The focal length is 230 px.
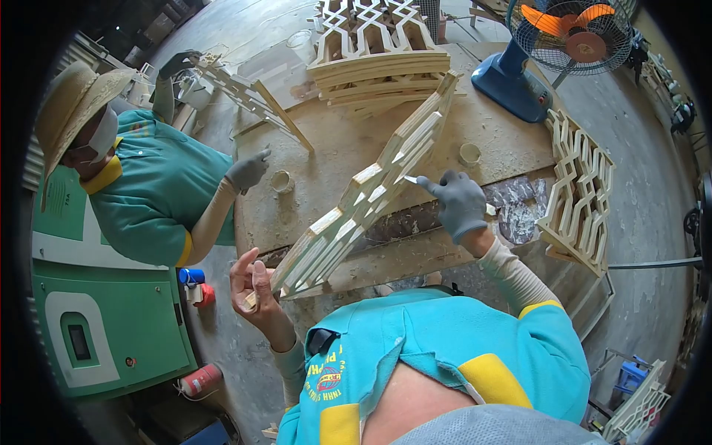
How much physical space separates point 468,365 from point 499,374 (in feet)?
0.098

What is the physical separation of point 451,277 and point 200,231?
4.250 feet

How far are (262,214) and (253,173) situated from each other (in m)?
0.143

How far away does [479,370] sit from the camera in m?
0.146

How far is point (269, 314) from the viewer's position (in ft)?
0.820

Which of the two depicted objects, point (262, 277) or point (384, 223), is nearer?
point (262, 277)

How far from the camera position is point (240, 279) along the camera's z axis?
0.843 ft

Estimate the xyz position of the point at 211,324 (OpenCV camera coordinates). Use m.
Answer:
(-1.339, 0.837, 1.451)

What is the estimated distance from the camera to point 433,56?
16.04 inches

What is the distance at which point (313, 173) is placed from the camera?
632 mm

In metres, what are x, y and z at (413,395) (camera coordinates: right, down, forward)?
(0.040, 0.157, 0.165)

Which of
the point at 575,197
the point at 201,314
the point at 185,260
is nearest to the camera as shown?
the point at 185,260

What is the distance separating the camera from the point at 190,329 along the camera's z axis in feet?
4.721

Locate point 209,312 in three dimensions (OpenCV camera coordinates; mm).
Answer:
(-1311, 709, 1418)

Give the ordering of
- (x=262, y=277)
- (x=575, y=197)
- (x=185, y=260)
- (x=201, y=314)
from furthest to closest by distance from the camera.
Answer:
(x=201, y=314)
(x=575, y=197)
(x=185, y=260)
(x=262, y=277)

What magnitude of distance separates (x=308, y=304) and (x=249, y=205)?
97.6 cm

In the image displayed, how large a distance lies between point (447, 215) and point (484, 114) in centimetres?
44.6

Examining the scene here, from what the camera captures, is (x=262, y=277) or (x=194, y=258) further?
(x=194, y=258)

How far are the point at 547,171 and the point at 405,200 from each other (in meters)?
0.466

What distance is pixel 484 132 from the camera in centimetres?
57.1

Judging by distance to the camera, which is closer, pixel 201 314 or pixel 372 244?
pixel 372 244

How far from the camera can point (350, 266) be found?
22.74 inches

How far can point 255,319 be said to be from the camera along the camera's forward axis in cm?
24.8
